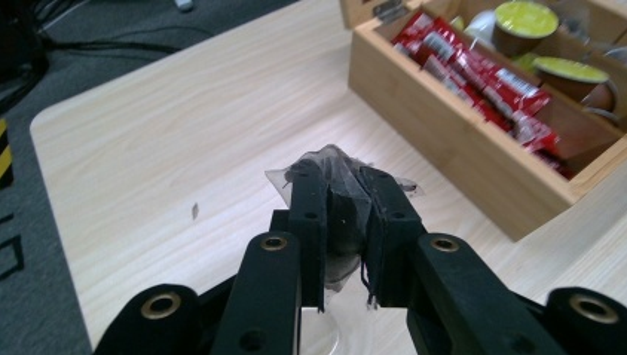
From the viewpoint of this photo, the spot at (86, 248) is 282 mm away.
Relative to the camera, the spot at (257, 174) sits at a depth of 316 mm.
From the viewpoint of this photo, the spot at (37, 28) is 1380 mm away.
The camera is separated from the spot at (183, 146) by 336 mm.
